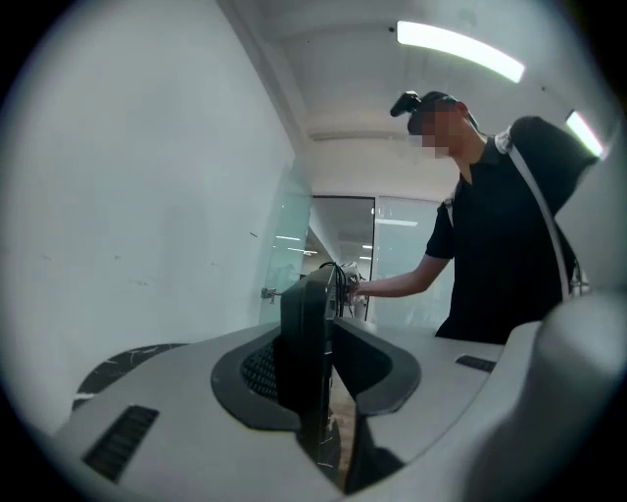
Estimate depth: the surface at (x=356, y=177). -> 77.0 in
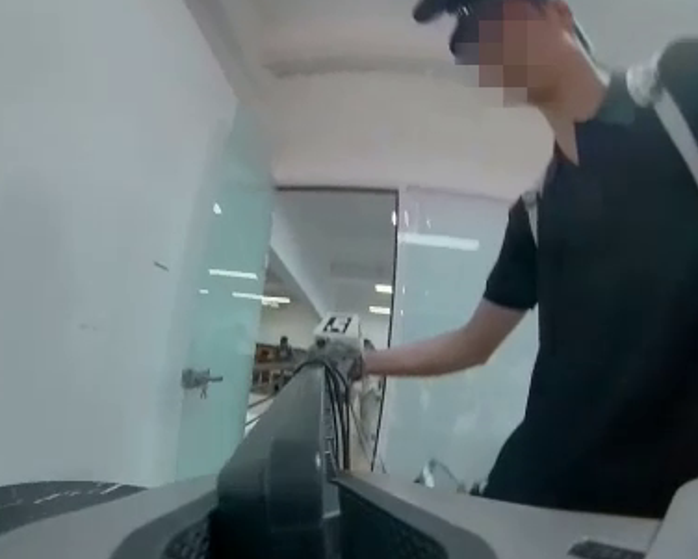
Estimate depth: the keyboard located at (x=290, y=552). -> 2.4 in
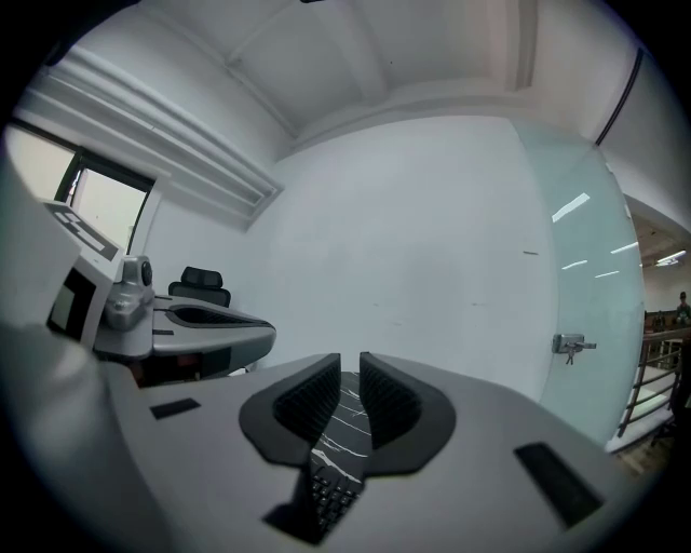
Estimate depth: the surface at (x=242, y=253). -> 63.6 in
